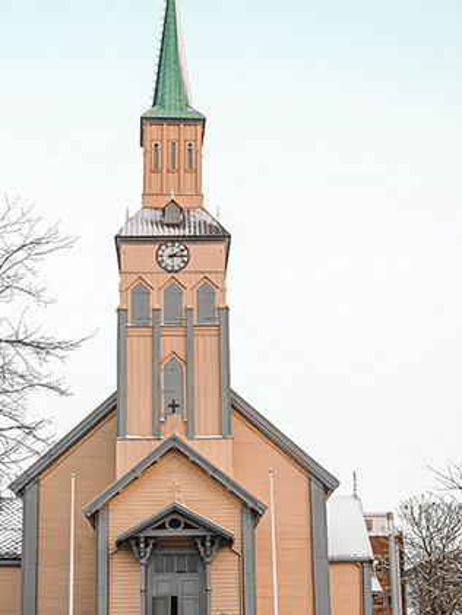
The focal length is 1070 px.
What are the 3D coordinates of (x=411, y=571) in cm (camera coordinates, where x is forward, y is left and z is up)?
(5500, -925, -1358)

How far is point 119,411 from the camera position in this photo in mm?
41602

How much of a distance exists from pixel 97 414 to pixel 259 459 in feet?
22.1

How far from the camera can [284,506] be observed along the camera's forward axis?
41.2 metres

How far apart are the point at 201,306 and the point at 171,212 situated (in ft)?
14.4

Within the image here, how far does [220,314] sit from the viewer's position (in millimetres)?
43337

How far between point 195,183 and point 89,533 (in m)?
15.8

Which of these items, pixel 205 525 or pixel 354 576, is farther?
pixel 354 576

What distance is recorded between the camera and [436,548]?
49.0 m

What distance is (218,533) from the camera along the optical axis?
122 feet

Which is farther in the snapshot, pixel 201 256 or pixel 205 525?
pixel 201 256

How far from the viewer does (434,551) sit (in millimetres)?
48762

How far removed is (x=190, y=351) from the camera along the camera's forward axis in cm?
4273

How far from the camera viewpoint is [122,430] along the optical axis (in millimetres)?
41292

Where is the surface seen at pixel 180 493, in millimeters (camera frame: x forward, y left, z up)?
(38787, 1836, -6772)

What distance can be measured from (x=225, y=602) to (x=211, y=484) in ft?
14.2

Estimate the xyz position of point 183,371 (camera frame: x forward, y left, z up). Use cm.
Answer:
(4251, 189, -256)

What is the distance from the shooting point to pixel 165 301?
143ft

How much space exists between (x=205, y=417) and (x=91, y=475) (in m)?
5.10

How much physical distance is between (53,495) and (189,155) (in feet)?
52.1
